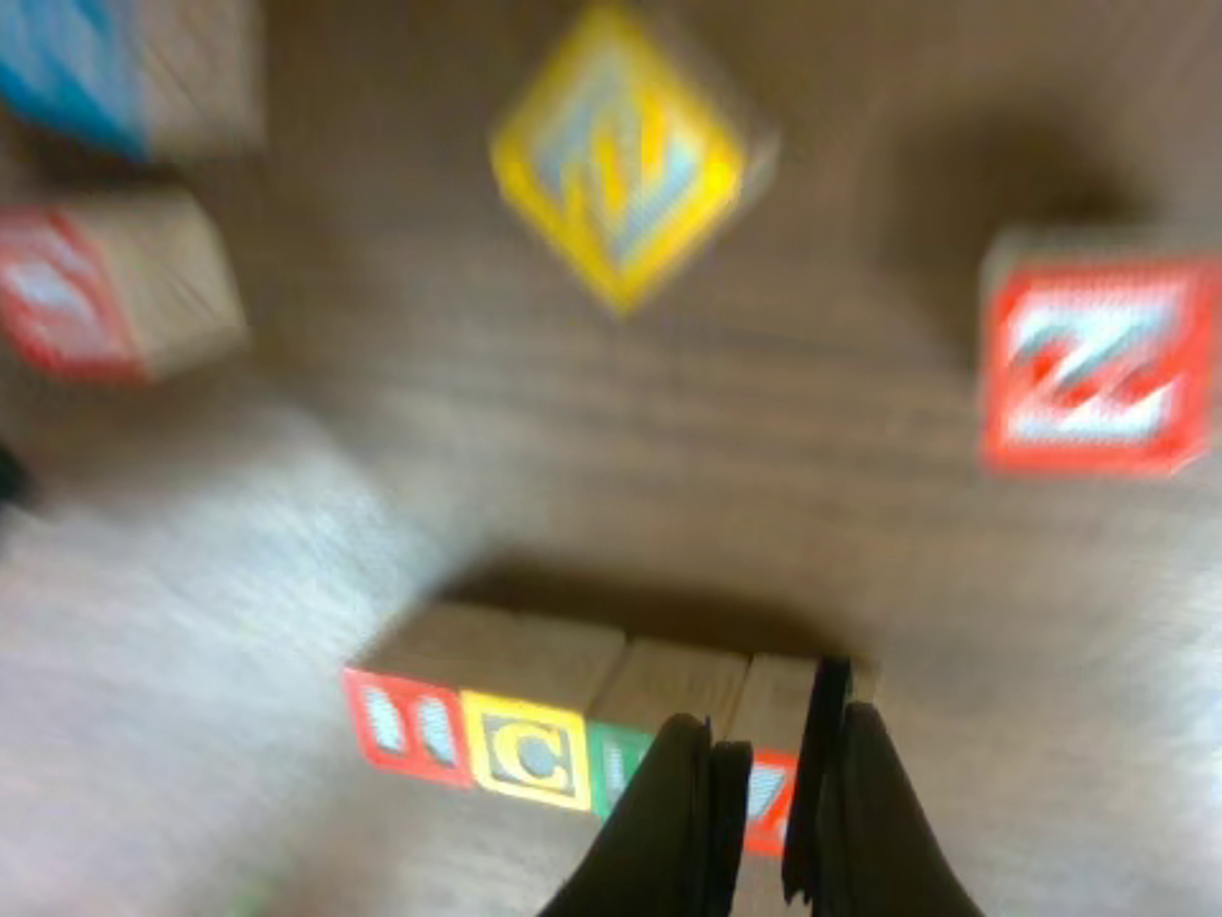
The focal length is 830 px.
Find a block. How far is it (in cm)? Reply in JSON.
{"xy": [635, 149], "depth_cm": 12.5}
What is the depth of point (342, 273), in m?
0.183
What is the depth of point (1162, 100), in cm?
13.1
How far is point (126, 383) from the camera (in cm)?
21.4
